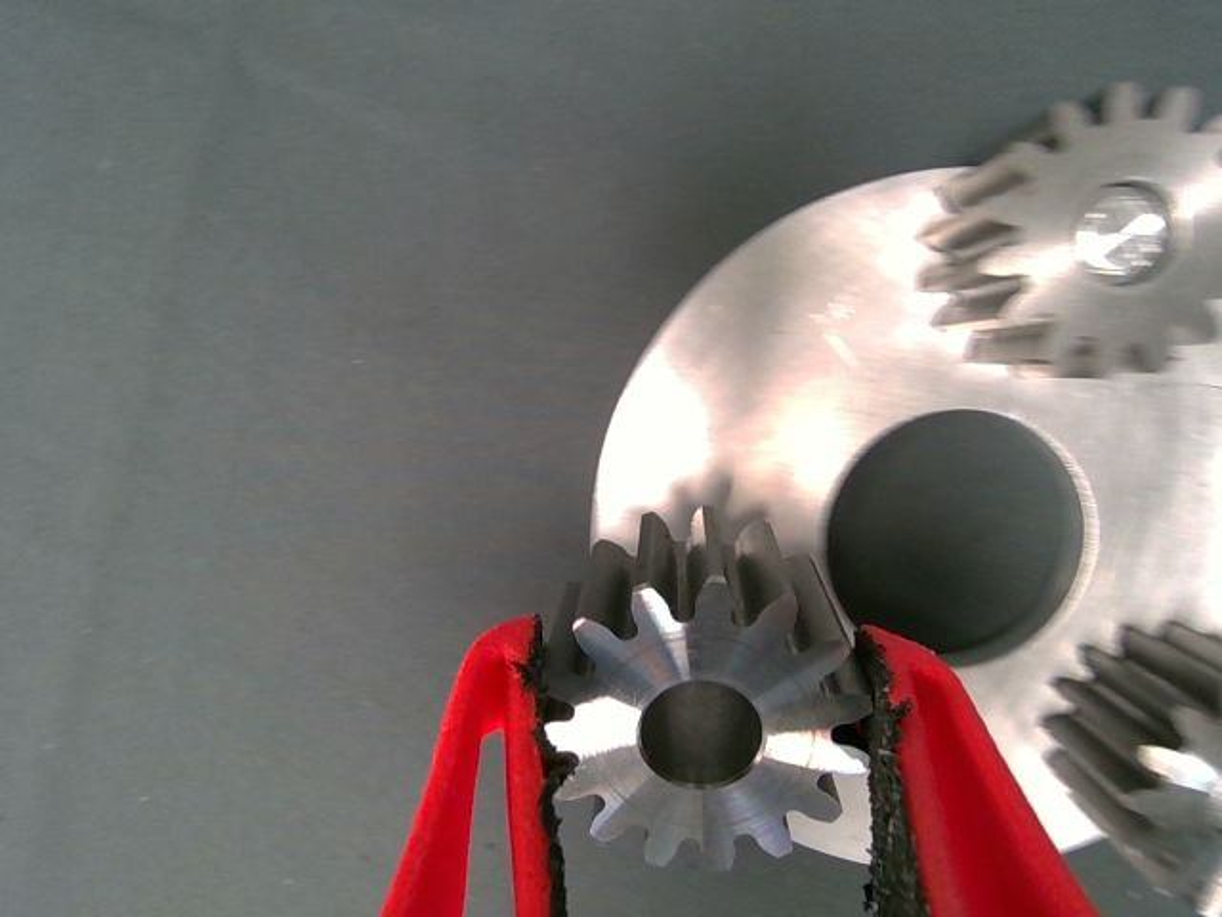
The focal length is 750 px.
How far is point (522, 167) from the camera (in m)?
0.139
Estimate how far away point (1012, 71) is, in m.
0.135
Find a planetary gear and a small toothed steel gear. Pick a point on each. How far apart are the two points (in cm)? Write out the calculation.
Planetary gear: pixel (1138, 740), depth ≈ 12.4 cm
Small toothed steel gear: pixel (1079, 243), depth ≈ 10.8 cm
Offset across the image ≈ 8.1 cm
Depth offset = 12.4 - 10.8 = 1.6 cm
Total distance = sqrt(offset across the image^2 + depth offset^2) = sqrt(8.1^2 + 1.6^2) = 8.3 cm
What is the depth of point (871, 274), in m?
0.132
